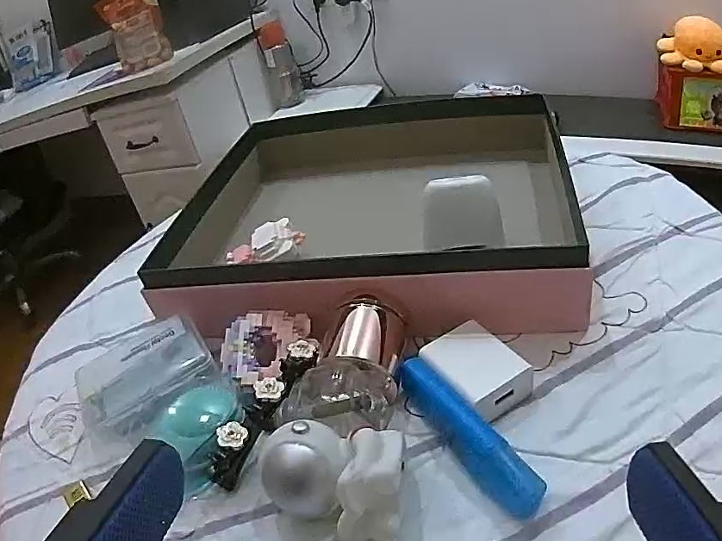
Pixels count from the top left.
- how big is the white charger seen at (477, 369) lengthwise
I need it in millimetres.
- Approximately 54 millimetres
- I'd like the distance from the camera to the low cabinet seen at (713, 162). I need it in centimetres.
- Approximately 100.6 centimetres
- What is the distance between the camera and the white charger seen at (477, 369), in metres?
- Approximately 0.266 metres
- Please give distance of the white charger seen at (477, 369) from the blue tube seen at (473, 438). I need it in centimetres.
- Approximately 4.3 centimetres
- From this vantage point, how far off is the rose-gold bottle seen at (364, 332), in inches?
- Approximately 11.0 inches
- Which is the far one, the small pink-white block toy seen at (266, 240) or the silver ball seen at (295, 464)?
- The small pink-white block toy
